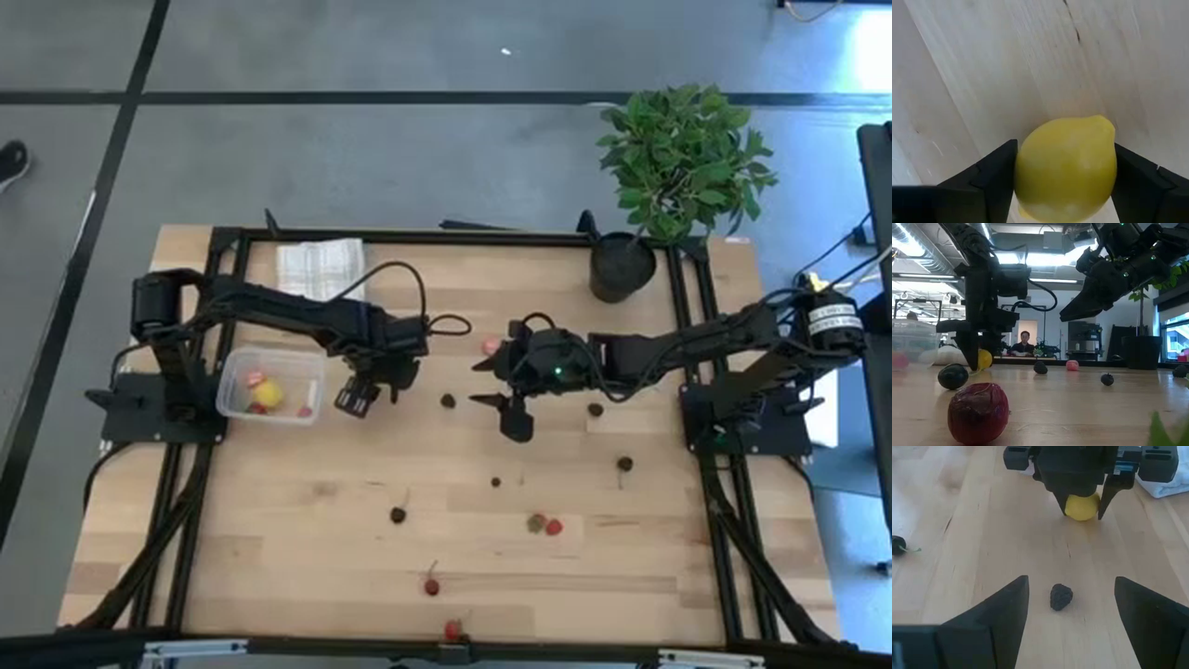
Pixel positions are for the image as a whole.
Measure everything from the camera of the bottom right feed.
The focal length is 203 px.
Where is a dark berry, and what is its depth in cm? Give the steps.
Location: (1062, 596)
Edges: (1054, 609), (1065, 586)
Size in pixels = √((1065 - 1054)² + (609 - 586)²) = 25 px
Real size ≈ 2.6 cm
Depth = focal length · real size / size in pixels = 203 · 2.6 / 25 = 21.1 cm
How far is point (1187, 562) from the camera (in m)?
0.245
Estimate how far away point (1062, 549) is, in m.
0.258
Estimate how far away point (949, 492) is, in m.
0.325
